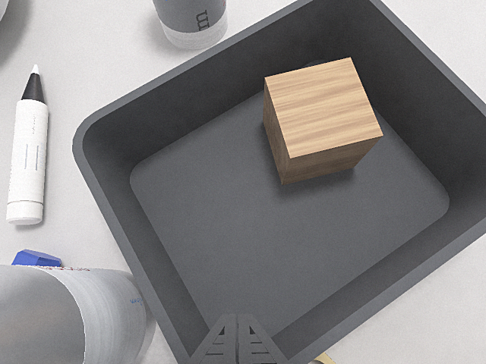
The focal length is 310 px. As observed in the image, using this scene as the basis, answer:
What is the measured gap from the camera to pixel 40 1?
0.696 feet

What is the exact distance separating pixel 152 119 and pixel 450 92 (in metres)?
0.129

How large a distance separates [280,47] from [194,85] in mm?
49

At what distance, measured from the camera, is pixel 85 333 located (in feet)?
0.293

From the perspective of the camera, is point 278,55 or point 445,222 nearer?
point 445,222

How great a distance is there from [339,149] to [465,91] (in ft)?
0.173

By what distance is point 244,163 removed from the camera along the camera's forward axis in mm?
169

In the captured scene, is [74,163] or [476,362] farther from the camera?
[74,163]

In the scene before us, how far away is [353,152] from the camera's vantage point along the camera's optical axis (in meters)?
0.140

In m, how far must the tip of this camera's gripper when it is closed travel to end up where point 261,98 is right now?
0.124

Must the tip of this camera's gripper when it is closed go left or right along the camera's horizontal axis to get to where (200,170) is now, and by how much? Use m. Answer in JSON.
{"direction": "left", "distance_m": 0.021}

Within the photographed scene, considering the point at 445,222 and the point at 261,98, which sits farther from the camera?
the point at 261,98

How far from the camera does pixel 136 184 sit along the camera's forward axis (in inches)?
6.61

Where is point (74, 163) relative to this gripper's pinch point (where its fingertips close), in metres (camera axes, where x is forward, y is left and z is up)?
(0.077, 0.094, 0.054)

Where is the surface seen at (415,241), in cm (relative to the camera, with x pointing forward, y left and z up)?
(14.2, -7.9, -2.7)

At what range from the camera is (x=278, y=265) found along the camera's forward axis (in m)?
0.153

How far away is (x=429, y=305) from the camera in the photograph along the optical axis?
148 mm

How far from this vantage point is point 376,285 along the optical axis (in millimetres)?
115

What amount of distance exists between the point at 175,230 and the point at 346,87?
4.19 inches

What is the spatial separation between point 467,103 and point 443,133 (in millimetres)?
21

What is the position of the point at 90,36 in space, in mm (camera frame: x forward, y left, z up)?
(202, 99, 95)

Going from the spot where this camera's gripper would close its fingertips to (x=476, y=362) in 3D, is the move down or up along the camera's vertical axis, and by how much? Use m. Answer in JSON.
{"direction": "down", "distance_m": 0.038}

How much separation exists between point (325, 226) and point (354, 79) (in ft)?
0.233

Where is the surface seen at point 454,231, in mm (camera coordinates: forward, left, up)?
(116, -79, -19)

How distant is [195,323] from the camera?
129 millimetres
